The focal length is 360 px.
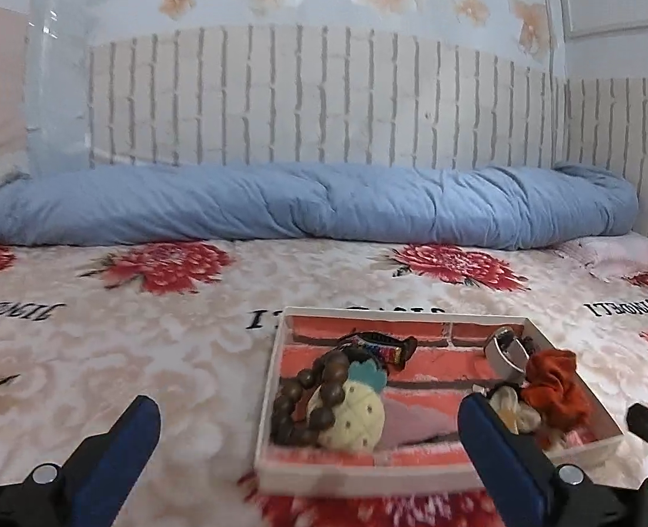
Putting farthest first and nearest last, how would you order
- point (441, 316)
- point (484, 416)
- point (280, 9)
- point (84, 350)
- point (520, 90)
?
point (520, 90), point (280, 9), point (441, 316), point (84, 350), point (484, 416)

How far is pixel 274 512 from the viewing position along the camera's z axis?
205mm

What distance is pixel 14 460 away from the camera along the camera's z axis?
0.613ft

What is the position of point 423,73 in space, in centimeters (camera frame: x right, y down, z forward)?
(34.9, -66.4, 111.3)

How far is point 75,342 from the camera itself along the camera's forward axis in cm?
36.9

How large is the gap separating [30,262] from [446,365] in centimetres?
86.5

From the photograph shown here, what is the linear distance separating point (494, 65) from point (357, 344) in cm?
127.2

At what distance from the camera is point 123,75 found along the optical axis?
985 mm

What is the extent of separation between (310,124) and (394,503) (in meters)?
1.118

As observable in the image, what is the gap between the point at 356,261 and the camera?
2.311 ft

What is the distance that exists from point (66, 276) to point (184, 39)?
87.8 cm

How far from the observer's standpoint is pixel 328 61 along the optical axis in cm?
107.1

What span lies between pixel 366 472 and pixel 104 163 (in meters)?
1.276

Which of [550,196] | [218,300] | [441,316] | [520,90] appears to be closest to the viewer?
[441,316]

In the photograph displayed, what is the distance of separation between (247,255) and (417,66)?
0.911 metres

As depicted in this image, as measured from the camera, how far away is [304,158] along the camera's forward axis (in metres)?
1.174

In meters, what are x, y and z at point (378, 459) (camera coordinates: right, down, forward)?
(0.045, 0.153, 0.255)

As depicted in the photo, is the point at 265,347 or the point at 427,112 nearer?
the point at 265,347

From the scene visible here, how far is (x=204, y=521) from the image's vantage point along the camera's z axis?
188 mm

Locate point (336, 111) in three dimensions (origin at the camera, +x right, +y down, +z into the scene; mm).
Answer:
(45, -503, 1132)

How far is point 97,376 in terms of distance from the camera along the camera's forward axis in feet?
1.035

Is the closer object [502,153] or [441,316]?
[441,316]
